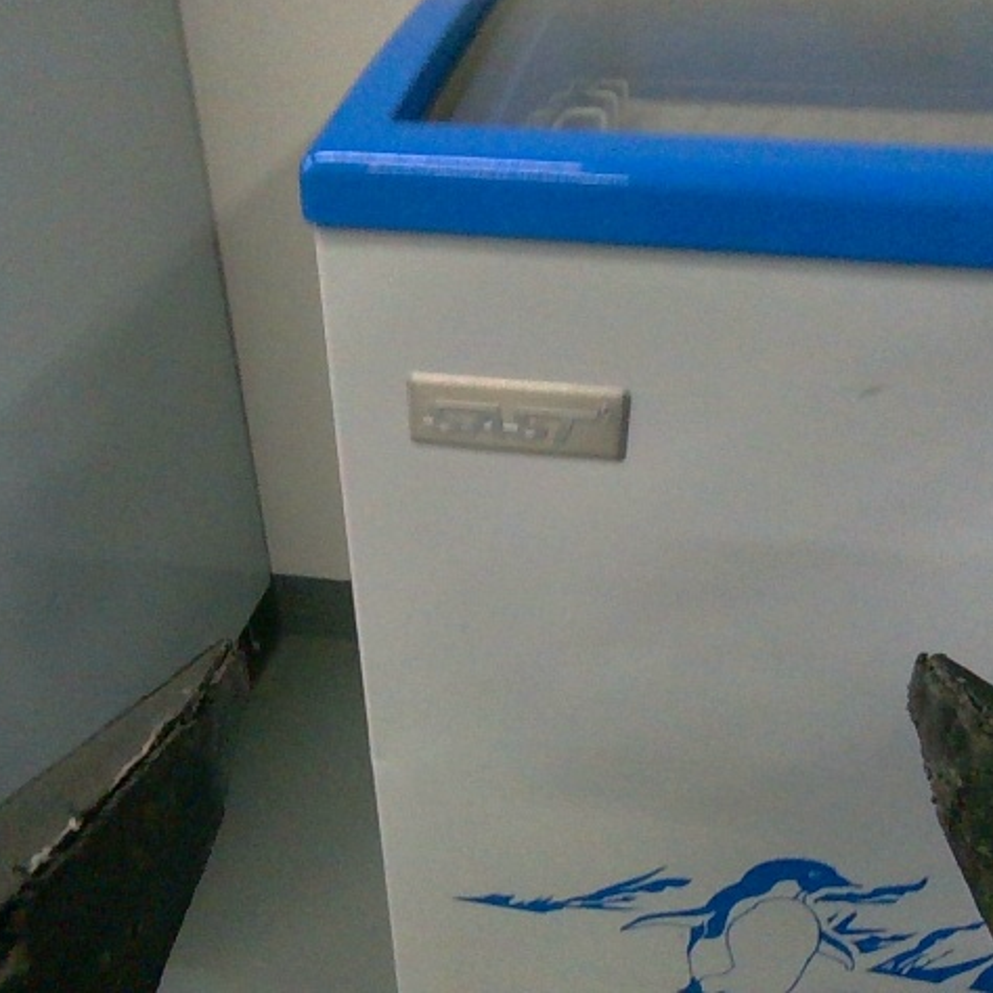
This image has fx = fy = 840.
- Need the small metal nameplate at (518, 415)'s length.
[A] 2.4 centimetres
[B] 7.3 centimetres
[C] 4.2 centimetres
- B
- Judging by the image, how wide do you think the small metal nameplate at (518, 415) is?
[A] 4.1 centimetres
[B] 2.6 centimetres
[C] 6.6 centimetres
- B
